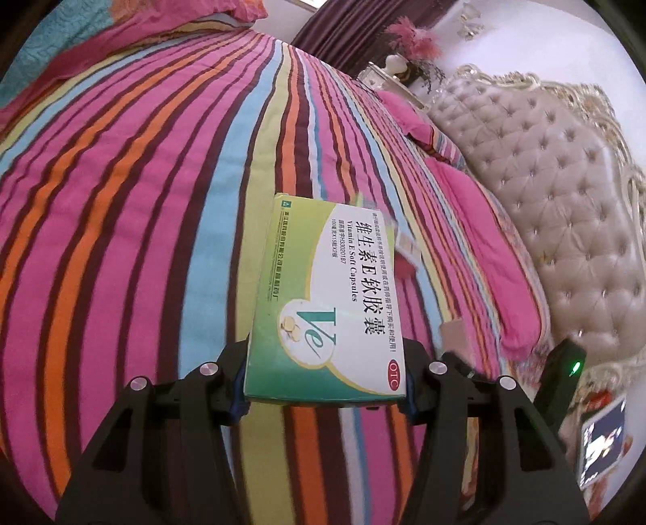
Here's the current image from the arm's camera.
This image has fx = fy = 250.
Query: Which has more distance from the camera: the striped bedspread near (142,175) or the lime-green box?
Result: the striped bedspread
Query: Before I do anything, I need to know how wide the lime-green box is. Measure in millimetres.
Result: 48 millimeters
